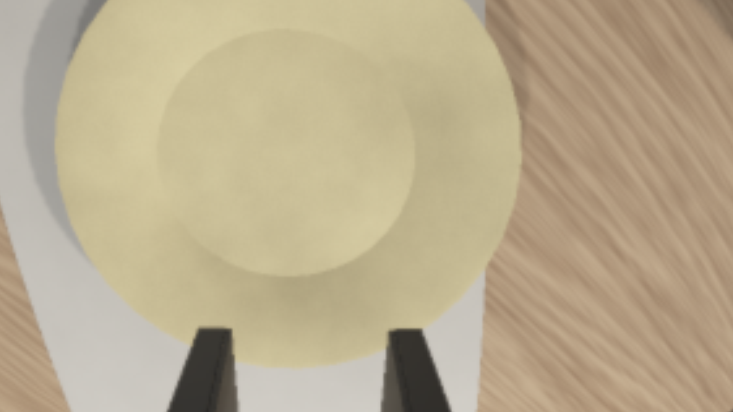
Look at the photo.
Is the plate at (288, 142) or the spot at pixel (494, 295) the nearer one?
the plate at (288, 142)

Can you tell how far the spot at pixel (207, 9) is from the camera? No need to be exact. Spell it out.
nineteen centimetres

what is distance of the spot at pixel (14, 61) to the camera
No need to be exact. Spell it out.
twenty centimetres

